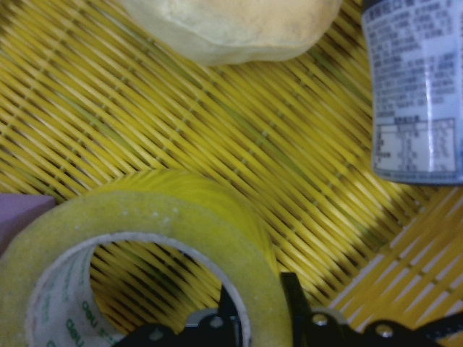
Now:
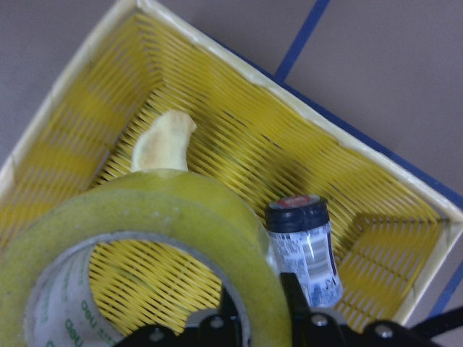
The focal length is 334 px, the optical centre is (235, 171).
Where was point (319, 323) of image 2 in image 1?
on the gripper
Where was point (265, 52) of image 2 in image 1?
out of view
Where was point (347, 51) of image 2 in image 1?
out of view
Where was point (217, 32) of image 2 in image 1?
out of view
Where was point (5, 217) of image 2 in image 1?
out of view
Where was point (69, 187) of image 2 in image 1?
out of view
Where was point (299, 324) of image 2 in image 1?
on the gripper
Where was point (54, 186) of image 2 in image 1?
out of view
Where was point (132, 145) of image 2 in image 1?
out of view
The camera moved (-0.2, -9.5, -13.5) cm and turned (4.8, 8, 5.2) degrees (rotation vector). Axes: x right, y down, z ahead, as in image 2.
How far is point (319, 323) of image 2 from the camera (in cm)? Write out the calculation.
Match in image 1: it moves with the camera, so can't triangulate
Depth by eye ≈ 11.1 cm
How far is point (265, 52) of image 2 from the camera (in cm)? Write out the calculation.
Match in image 1: out of view, so can't triangulate
Depth by eye ≈ 28.0 cm
